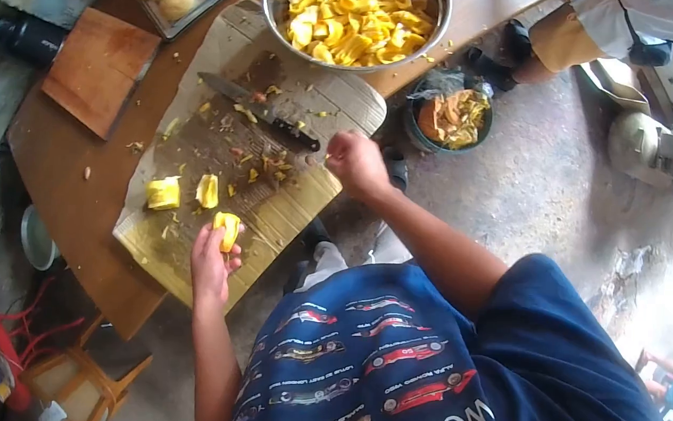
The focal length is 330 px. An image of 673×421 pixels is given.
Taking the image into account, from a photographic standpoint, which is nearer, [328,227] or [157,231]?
[157,231]

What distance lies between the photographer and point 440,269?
0.433 m

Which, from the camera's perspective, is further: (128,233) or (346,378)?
(128,233)

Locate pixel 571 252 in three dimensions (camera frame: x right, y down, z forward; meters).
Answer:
(1.373, 0.206, 1.554)

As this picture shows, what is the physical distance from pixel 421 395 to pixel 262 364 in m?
0.184

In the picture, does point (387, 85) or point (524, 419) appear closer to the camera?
point (524, 419)

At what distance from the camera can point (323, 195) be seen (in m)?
0.658

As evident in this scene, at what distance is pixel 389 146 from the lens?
1.457m

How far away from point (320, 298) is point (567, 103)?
1.813 metres

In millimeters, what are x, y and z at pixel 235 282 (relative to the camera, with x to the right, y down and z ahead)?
(-219, 148, 667)

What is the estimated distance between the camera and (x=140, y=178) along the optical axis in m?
0.654

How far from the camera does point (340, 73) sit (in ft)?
2.130

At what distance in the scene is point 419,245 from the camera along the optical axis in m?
0.450

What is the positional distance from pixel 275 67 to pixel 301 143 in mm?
181

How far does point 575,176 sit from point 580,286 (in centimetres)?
73.4

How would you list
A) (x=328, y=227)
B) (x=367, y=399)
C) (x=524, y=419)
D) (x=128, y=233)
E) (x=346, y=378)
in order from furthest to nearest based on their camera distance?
(x=328, y=227) → (x=128, y=233) → (x=346, y=378) → (x=367, y=399) → (x=524, y=419)

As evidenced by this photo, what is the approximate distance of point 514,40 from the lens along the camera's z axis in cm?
149.1

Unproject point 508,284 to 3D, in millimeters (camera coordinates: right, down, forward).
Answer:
(192, 79, 324)

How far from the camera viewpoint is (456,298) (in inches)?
16.69

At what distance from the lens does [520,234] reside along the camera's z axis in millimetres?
1515

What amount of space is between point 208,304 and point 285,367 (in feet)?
0.733

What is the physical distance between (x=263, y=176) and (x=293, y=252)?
94.7 centimetres

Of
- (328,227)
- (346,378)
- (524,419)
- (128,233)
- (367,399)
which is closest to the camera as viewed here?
(524,419)
